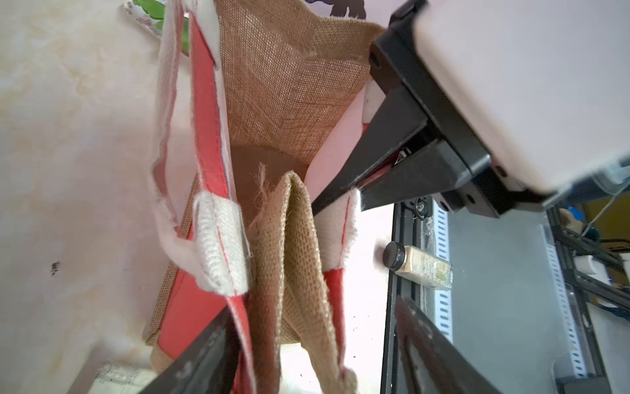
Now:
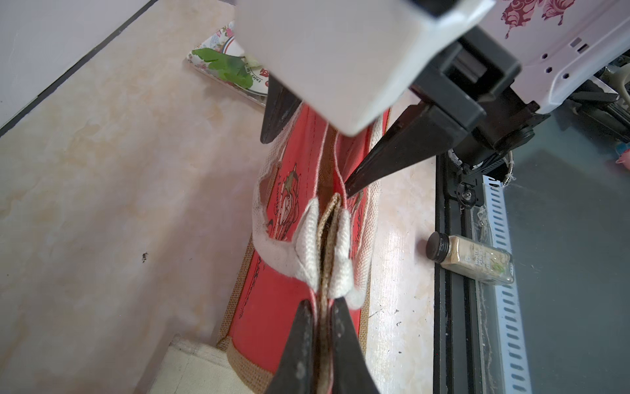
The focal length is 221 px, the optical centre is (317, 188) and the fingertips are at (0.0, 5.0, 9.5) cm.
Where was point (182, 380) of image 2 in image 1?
out of view
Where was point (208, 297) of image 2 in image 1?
[144, 316]
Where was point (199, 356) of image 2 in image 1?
[137, 384]
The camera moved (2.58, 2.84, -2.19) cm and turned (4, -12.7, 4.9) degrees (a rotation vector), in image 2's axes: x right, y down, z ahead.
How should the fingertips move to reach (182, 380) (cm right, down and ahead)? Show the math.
Match in image 1: out of view, so can't triangulate
Depth by eye ≈ 23.2 cm
Right of the camera ≈ -14.2 cm
Down from the camera ≈ 18.9 cm
From the fingertips = (right, down, depth) - fingertips = (-14.2, 18.9, 23.2) - (0.0, 5.0, 9.5) = (-14.2, 13.9, 13.7) cm
Between the fingers? no
